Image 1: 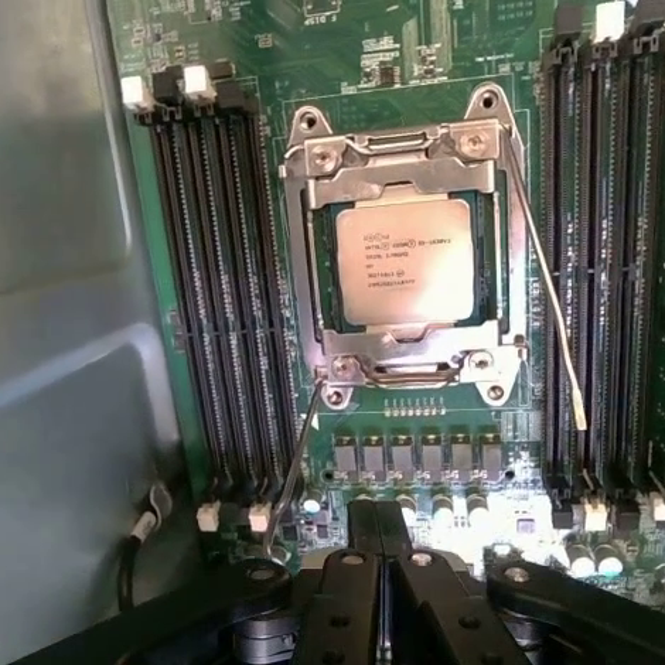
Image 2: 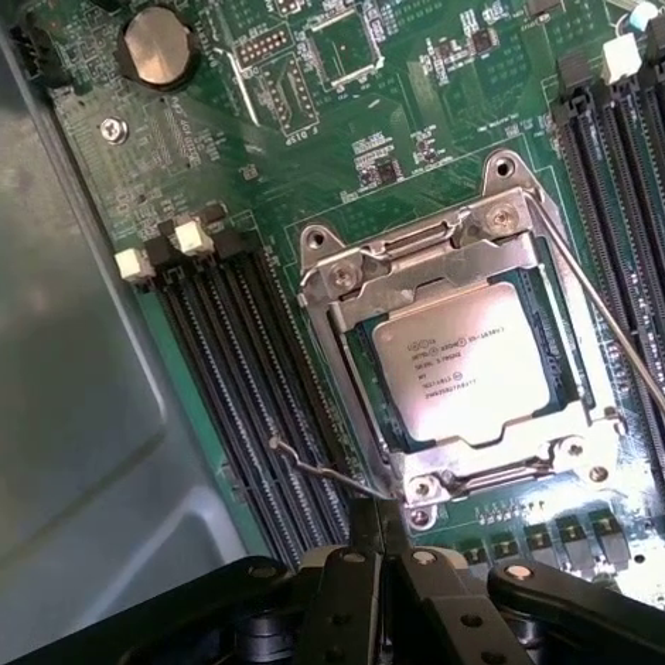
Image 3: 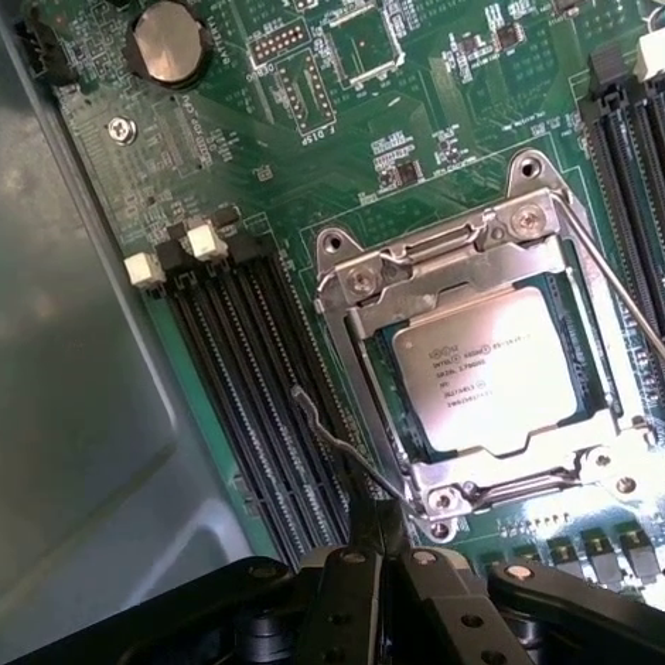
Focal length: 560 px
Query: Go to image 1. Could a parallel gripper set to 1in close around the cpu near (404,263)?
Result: Nope.
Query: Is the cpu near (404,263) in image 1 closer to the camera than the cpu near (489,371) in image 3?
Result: Nope.
